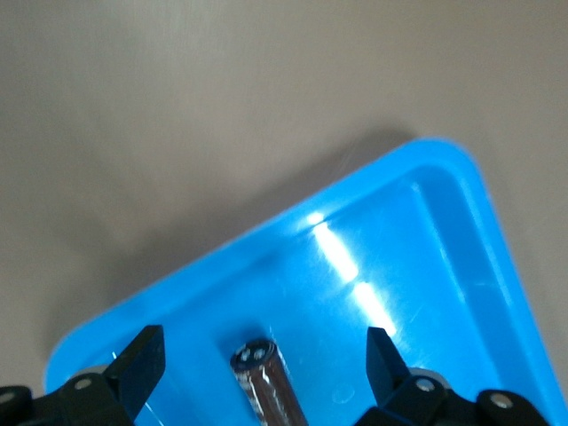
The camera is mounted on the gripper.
Is it more than 30 cm from the camera to point (350, 288)? -> No
If I drew a straight line from the capacitor at (264, 380) to point (45, 106), how long would it be? (Unit: cm) Leave out the unit. -> 18.6
how far point (320, 334) from point (382, 27)
(Unit: cm) Leave out the unit. -> 19.4
At what distance from the camera does the capacitor at (264, 380) appear? (Unit: cm) Leave out the unit. -> 19.0
What's the distance to point (382, 27) from the camera position? (Unit: cm) Leave out the unit. -> 20.5
